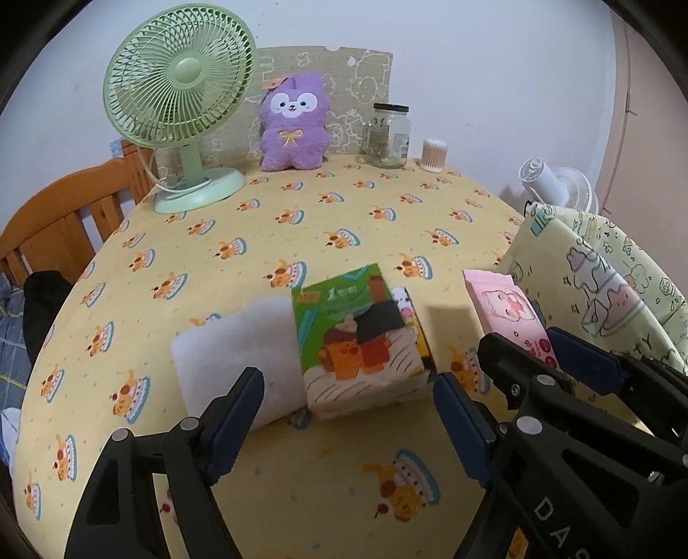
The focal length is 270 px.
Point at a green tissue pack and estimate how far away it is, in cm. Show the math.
Location: (359, 339)
Endpoints: (300, 354), (408, 326)
Size in pixels = √((408 - 300)² + (354 - 326)²) = 112 px
True size ≈ 5.1 cm
Distance = focal length × true size / size in pixels = 270 × 5.1 / 112 = 12.3 cm
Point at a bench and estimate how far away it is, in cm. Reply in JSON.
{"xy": [301, 494], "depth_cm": 10.4}
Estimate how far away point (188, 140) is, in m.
0.26
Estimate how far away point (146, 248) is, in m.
0.26
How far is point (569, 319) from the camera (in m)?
0.11
